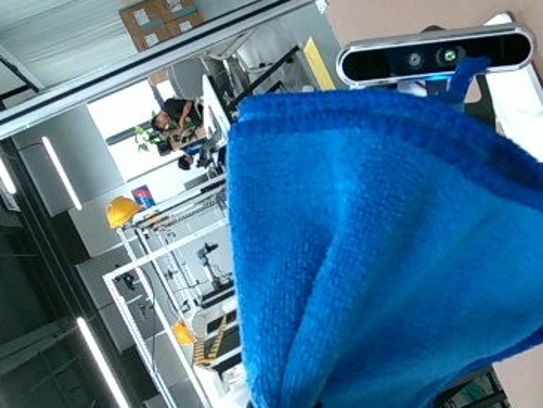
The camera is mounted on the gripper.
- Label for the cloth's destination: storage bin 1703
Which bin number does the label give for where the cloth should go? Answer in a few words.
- Storage bin 1703
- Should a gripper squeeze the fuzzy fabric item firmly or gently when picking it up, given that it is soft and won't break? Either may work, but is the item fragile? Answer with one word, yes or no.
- No
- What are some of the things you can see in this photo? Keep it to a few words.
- Blue cloth, camera, yellow helmet, cardboard boxes
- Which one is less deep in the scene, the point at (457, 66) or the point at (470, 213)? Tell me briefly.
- The point at (470, 213), by the look of it.
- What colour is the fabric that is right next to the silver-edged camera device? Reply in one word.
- Blue
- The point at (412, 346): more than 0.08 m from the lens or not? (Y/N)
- Y.
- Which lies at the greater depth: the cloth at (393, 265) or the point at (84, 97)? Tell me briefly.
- The point at (84, 97) is further away.
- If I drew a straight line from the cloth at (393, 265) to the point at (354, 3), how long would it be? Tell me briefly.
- It's about 1.037 m.
